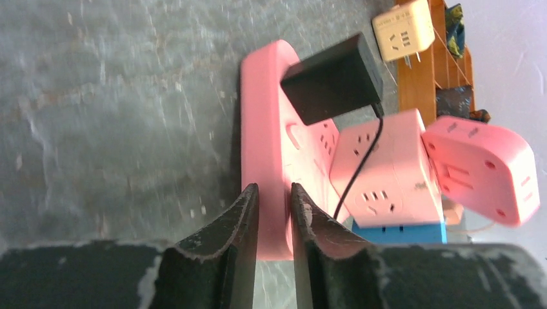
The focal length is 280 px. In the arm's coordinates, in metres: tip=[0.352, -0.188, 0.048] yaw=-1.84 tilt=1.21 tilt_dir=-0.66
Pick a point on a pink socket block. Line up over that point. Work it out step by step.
Pink socket block: pixel (288, 148)
Where the gripper would land: (274, 190)
Offset right in the picture ≈ 0.003 m
Offset up in the picture ≈ 0.023 m
Picture right, in the arm's axes = (cos(yaw), sin(yaw)) = (cos(-1.84), sin(-1.84)) = (-0.266, -0.964)
Picture up, in the arm's axes = (-sin(yaw), cos(yaw)) = (0.964, -0.266)
Move = offset right · picture right + offset up · picture up = 0.003 · (-0.266, -0.964) + 0.023 · (0.964, -0.266) = (0.021, -0.009) m
Target = tip + move = (0.352, -0.188) + (0.021, -0.009) = (0.373, -0.197) m
Distance to move = √(0.021² + (-0.009)²) = 0.023 m
Lined up already (within 0.02 m)? 0.023 ≥ 0.02, so no
